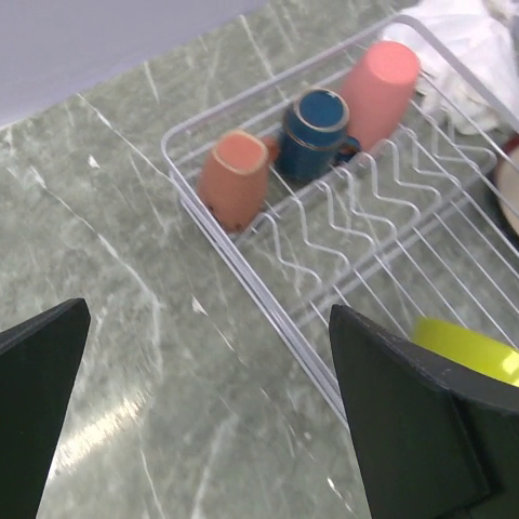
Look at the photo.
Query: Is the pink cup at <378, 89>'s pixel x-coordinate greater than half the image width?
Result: yes
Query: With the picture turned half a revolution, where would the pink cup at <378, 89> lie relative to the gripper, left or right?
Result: left
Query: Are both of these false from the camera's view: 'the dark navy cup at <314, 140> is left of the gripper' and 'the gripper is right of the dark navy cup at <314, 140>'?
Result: yes
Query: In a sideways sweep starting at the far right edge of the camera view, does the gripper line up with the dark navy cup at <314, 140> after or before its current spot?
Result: before
